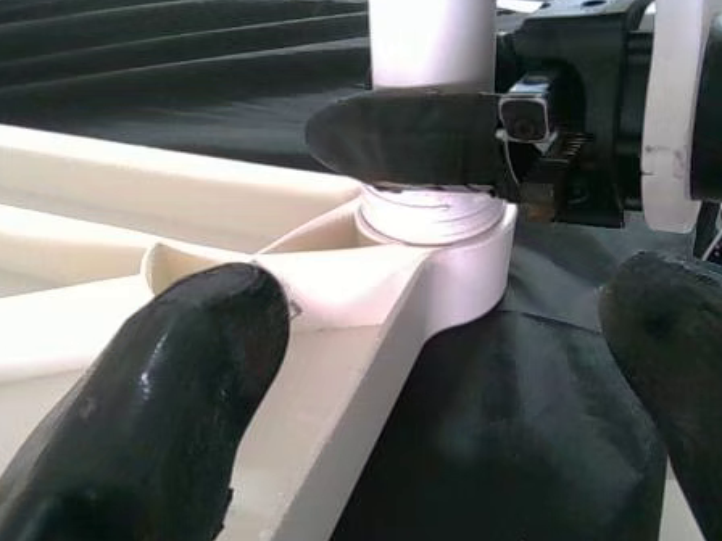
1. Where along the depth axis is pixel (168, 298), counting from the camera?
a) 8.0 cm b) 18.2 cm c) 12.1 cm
a
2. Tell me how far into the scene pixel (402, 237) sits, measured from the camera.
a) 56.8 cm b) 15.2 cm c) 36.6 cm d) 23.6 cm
d
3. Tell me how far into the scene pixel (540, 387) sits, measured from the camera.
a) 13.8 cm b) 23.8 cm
b
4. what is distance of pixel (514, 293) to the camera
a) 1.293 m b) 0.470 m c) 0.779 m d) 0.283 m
d
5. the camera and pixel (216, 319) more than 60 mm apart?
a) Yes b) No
a
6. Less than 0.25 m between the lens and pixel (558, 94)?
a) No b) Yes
b
